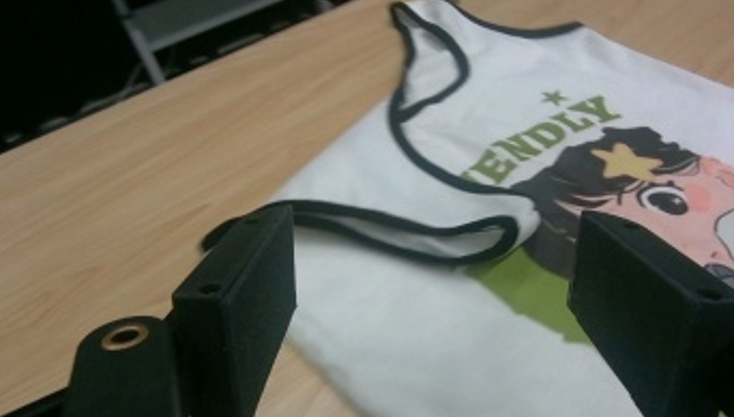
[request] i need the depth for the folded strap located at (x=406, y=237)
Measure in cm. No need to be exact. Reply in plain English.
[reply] Relative to the camera, the folded strap located at (x=406, y=237) sits at a depth of 25 centimeters.
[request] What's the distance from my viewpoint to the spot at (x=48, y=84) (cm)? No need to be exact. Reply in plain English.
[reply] From the lens, the spot at (x=48, y=84) is about 182 centimeters away.
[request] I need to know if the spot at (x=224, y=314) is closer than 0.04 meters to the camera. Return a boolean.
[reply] false
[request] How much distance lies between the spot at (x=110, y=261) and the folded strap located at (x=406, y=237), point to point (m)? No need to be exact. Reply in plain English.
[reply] The distance of the spot at (x=110, y=261) from the folded strap located at (x=406, y=237) is about 0.18 meters.
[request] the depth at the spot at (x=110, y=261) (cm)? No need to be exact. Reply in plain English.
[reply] The spot at (x=110, y=261) sits 28 centimeters from the camera.
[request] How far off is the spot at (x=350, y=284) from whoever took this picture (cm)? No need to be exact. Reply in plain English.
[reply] The estimated depth of the spot at (x=350, y=284) from the camera is 24 centimeters.
